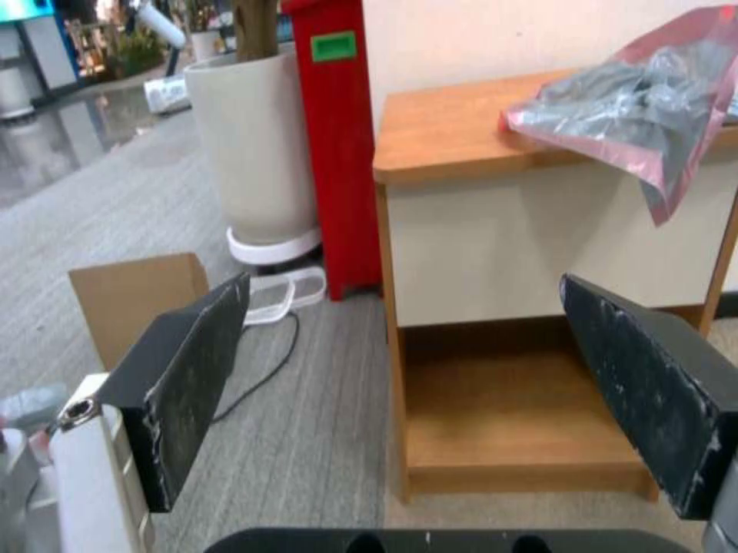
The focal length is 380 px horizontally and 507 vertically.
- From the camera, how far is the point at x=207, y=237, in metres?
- 1.469 m
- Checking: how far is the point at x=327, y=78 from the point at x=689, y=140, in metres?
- 0.700 m
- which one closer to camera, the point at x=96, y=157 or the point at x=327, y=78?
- the point at x=327, y=78
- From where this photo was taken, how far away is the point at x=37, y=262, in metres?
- 1.506 m
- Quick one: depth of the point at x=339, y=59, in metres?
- 0.823 m
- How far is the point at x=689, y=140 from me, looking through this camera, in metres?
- 0.287 m
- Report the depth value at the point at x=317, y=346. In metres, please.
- 0.928 m
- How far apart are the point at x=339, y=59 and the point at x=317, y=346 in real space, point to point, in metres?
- 0.502 m
